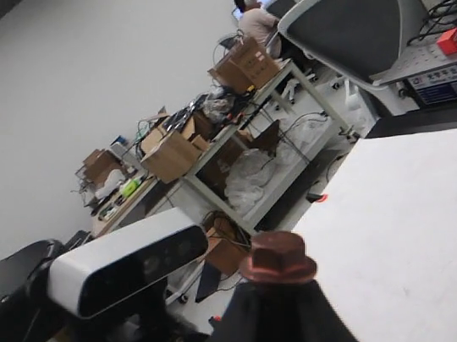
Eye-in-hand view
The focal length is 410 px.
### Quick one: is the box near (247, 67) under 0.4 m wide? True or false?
true

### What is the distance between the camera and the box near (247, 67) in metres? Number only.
2.45

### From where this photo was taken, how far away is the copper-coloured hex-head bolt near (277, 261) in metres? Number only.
0.10

